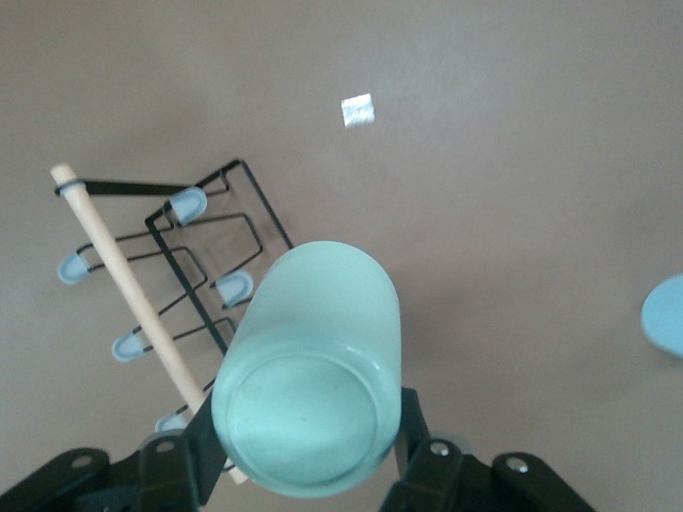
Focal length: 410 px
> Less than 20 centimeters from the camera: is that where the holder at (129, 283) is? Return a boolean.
false
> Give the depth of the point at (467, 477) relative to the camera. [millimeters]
approx. 108 millimeters
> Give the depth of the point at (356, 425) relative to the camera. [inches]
approx. 4.6 inches
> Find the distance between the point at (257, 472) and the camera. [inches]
approx. 4.9 inches
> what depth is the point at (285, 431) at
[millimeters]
approx. 120 millimeters
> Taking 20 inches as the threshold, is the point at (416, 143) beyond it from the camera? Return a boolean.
false
